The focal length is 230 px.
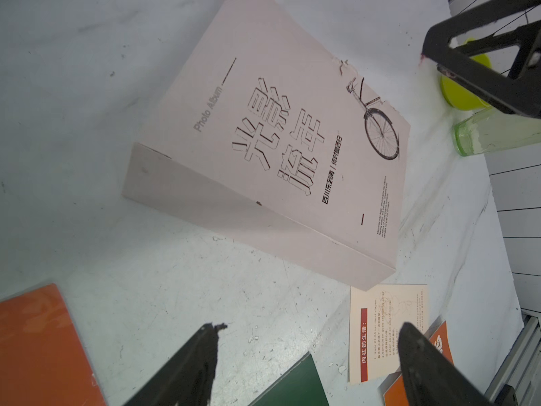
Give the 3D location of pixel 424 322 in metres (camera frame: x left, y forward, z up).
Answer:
(-0.207, 0.280, -0.151)

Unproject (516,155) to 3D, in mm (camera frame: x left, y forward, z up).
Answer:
(-521, 418, 96)

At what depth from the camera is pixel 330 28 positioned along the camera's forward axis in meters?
0.27

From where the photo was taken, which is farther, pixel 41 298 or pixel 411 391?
pixel 41 298

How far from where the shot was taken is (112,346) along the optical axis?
159 millimetres

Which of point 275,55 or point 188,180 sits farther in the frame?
point 275,55

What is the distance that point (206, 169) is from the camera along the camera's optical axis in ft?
0.53

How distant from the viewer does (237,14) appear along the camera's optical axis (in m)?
0.20

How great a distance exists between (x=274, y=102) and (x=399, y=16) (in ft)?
1.03

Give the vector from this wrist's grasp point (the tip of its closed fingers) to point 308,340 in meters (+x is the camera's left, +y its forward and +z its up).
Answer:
(-0.024, 0.118, -0.071)

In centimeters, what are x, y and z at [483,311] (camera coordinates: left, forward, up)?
(-36.3, 34.3, -17.3)

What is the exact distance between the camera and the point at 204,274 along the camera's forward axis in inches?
7.30

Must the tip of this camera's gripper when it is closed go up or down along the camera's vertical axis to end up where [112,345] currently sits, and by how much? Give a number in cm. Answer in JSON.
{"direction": "down", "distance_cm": 3.4}

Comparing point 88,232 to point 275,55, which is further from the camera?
point 275,55

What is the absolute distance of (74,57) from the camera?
170 millimetres

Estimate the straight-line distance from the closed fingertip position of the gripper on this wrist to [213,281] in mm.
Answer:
109

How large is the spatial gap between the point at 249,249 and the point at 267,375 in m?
0.10

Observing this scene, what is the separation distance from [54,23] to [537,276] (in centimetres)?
80.1

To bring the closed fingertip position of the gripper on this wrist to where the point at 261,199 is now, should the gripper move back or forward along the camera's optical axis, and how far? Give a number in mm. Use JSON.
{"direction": "forward", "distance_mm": 80}

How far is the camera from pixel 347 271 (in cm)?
22.3

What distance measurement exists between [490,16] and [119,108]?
243 mm

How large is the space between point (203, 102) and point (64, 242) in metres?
0.12

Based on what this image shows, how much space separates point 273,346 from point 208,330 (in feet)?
0.43

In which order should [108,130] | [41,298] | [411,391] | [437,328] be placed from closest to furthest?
[411,391]
[41,298]
[108,130]
[437,328]

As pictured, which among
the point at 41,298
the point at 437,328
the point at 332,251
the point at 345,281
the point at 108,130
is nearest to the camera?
the point at 41,298

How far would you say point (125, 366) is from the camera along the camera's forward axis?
6.31 inches

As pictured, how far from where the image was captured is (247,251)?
202mm
